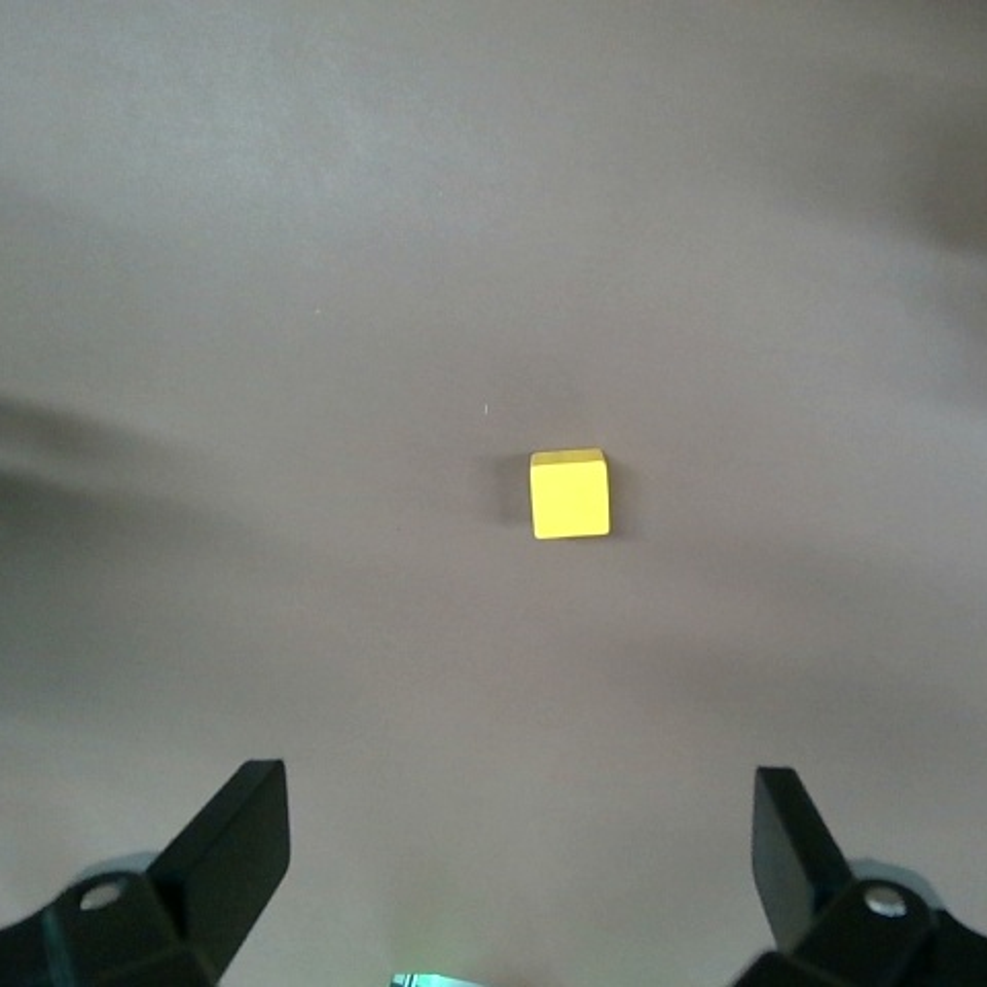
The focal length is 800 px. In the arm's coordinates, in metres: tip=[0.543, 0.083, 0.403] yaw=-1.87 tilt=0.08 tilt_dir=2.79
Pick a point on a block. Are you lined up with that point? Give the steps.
Block: at (570, 494)
Where the gripper would land: (560, 478)
Gap right in the image ≈ 0.006 m
Gap up in the image ≈ -0.011 m
Image right, in the arm's axes = (cos(yaw), sin(yaw)) = (cos(-1.87), sin(-1.87)) = (-0.295, -0.956)
Image up, in the arm's axes = (-sin(yaw), cos(yaw)) = (0.956, -0.295)
Move = gap right * image right + gap up * image up = 0.006 * (-0.295, -0.956) + (-0.011) * (0.956, -0.295) = (-0.012, -0.002) m
Goal = tip + move = (0.543, 0.083) + (-0.012, -0.002) = (0.531, 0.081) m
Length of the move = sqrt((-0.012)^2 + (-0.002)^2) = 0.012 m
Lined up (within 0.02 m)? 0.012 < 0.02, so yes
